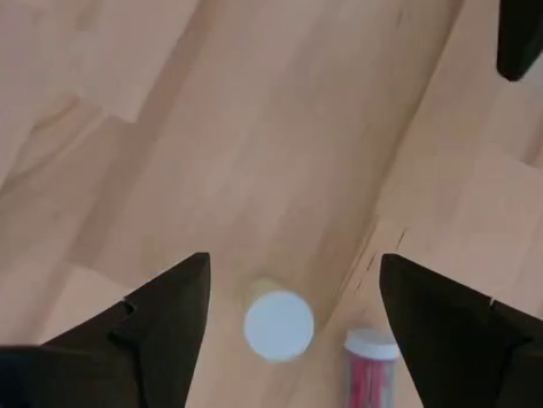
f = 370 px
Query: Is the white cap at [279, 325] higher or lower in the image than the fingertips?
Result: lower
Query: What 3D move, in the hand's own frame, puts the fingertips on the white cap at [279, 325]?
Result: left by 0.2 in, then down by 1.3 in, then forward by 0.5 in
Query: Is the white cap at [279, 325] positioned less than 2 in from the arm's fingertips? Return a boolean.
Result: true
